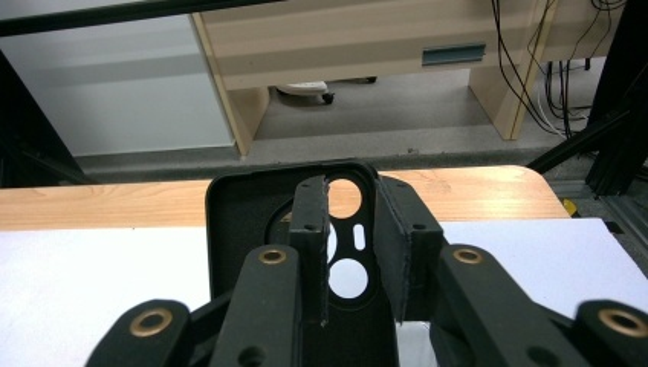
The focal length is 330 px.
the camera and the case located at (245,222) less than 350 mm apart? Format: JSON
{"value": true}
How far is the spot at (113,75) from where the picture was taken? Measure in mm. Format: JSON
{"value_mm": 1325}
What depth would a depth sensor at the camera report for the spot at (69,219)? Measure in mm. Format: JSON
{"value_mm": 374}
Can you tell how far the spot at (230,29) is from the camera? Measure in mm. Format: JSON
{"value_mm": 1206}
